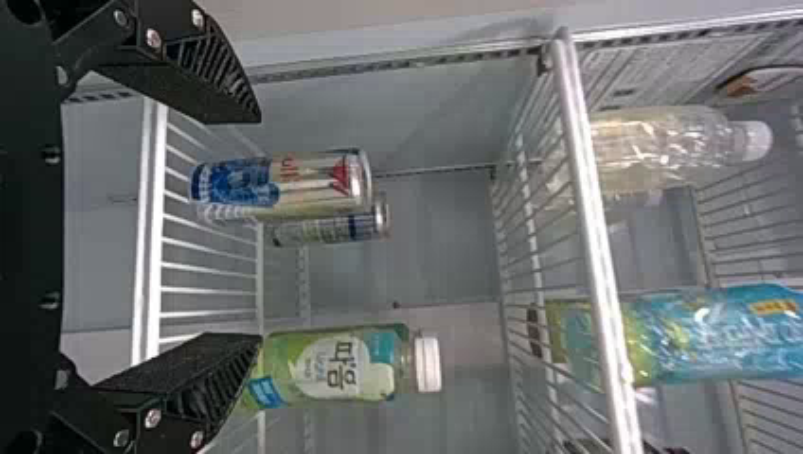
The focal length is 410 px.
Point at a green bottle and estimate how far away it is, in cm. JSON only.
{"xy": [285, 347], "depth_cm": 30.9}
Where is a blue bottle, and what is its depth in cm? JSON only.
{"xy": [695, 331], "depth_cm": 27.6}
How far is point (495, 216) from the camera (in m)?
0.577
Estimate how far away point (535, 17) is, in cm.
27.8
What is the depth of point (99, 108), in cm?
34.3
